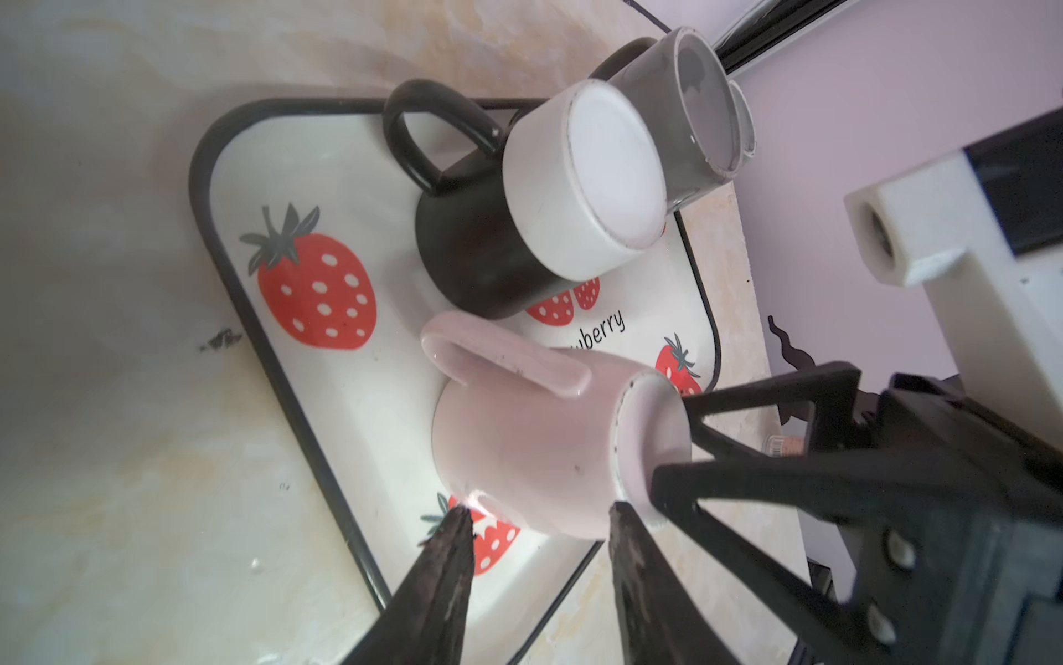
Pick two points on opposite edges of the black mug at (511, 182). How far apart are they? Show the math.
Physical span ~ 12.0 cm
Edges: (416, 211), (652, 140)
Span in pixels = sqrt((652 - 416)**2 + (211 - 140)**2) = 246 px
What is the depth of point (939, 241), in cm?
10.2
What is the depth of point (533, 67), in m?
0.283
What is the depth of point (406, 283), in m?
0.191
